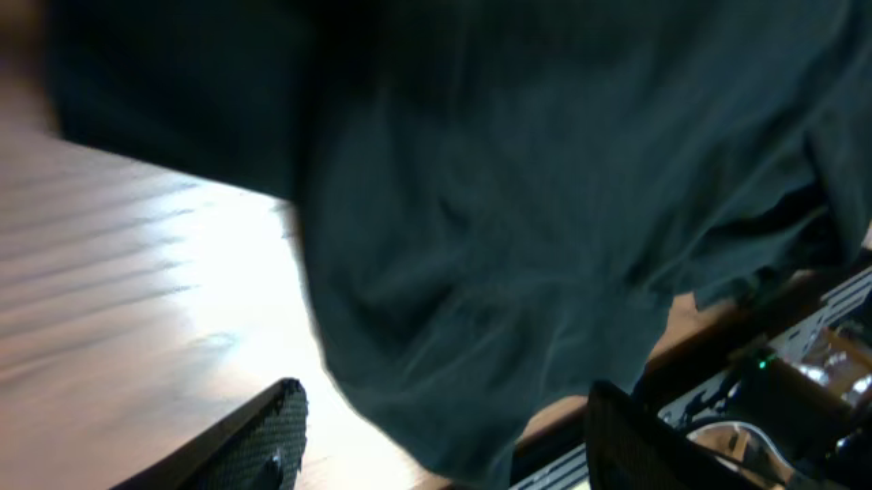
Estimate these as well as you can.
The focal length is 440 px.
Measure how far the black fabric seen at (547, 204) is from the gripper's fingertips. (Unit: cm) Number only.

11.1

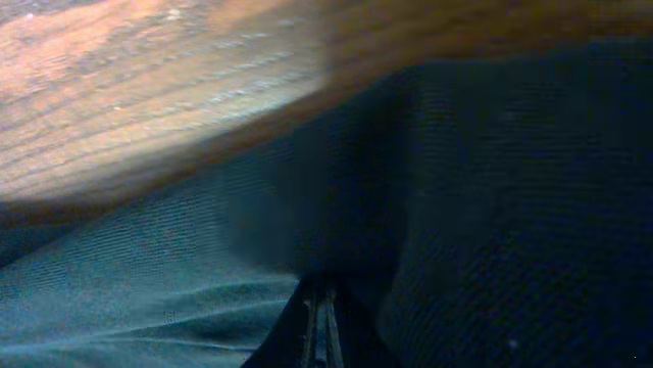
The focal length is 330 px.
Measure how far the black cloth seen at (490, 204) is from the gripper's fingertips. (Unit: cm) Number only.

5.4

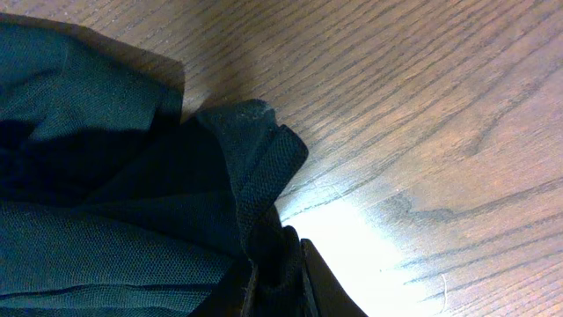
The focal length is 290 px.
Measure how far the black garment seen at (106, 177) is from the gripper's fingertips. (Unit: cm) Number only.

11.4

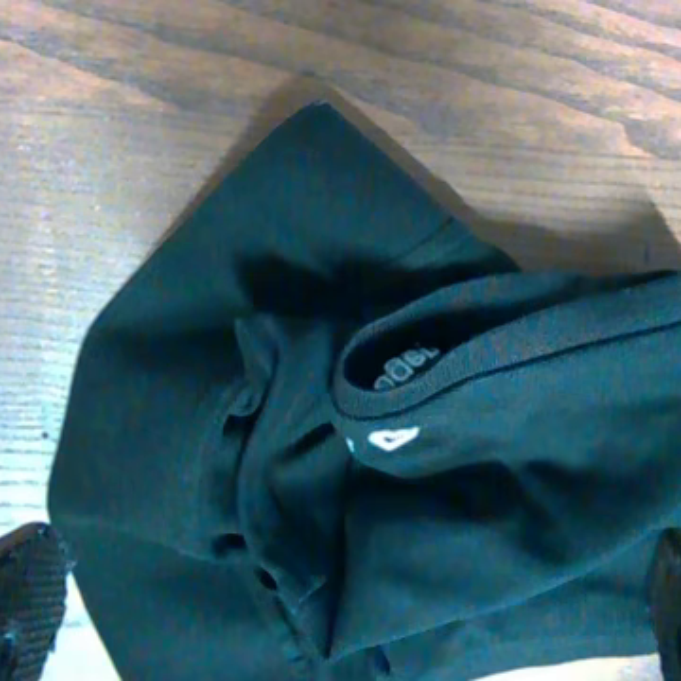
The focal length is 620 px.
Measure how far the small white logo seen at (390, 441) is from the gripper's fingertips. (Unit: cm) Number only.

10.6

